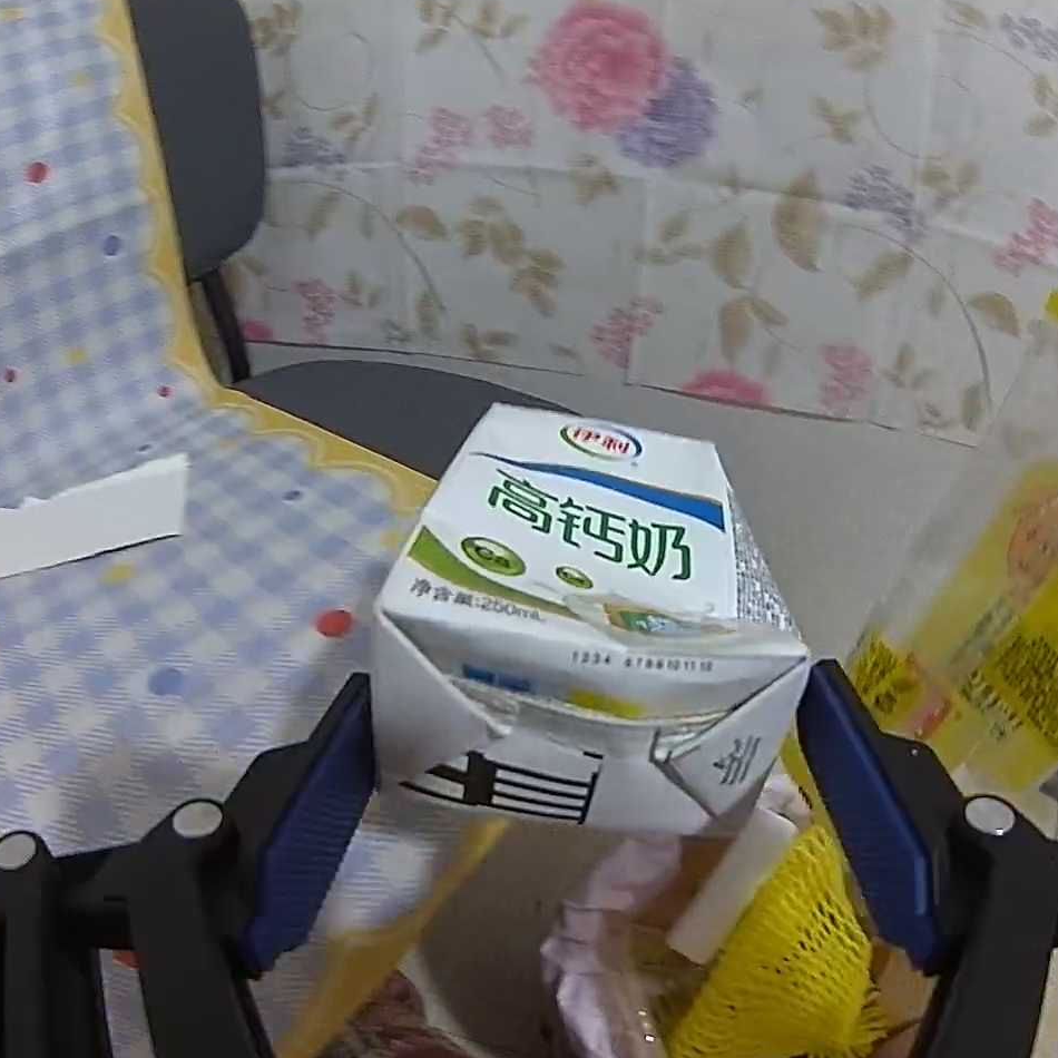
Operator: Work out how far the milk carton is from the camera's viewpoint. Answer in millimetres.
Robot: 96 millimeters.
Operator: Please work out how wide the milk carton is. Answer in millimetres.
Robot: 66 millimeters.
